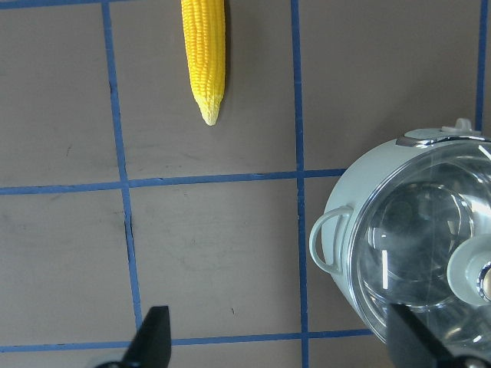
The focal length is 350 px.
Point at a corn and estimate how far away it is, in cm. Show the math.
Pixel: (205, 53)
Edge pixels: (187, 63), (226, 61)
Size in the image = sqrt((226 - 187)^2 + (63 - 61)^2) = 39 px
Actual size ≈ 4.8 cm
Distance from the camera = focal length * actual size / size in the image = 350 * 4.8 / 39 = 43.1 cm
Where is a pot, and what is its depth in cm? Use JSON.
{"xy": [360, 184], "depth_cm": 38.4}
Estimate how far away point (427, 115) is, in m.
0.470
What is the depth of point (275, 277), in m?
0.503
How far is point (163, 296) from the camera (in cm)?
50.7
